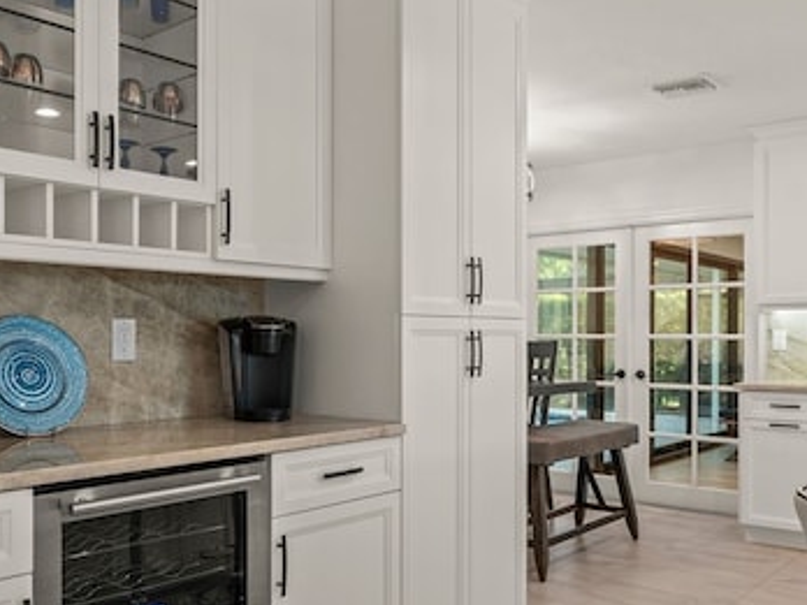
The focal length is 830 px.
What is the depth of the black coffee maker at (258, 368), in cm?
256.2
